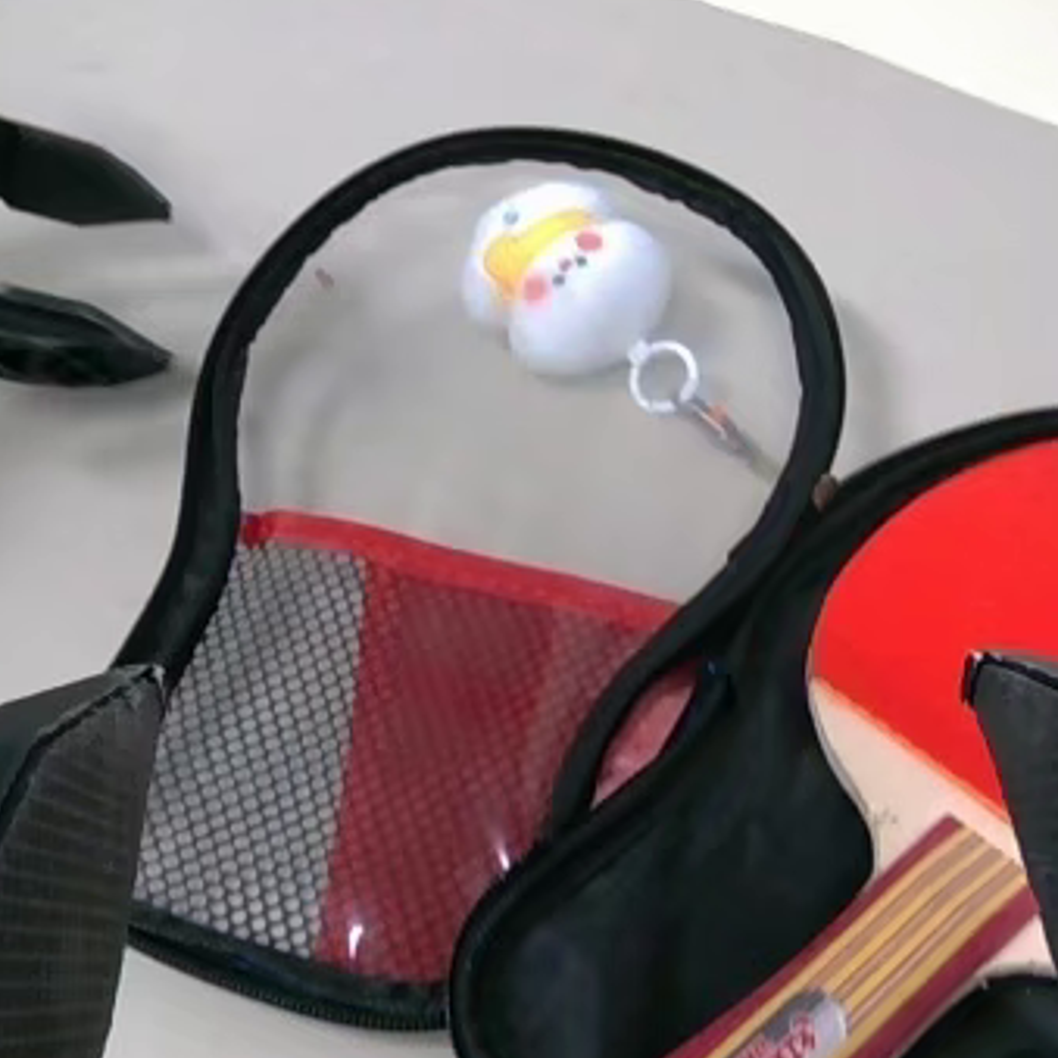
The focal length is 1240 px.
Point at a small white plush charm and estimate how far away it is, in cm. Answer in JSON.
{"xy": [572, 279], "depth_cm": 37.9}
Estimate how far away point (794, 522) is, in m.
0.310
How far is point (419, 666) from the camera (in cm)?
29.7
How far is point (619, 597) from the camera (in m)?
0.305
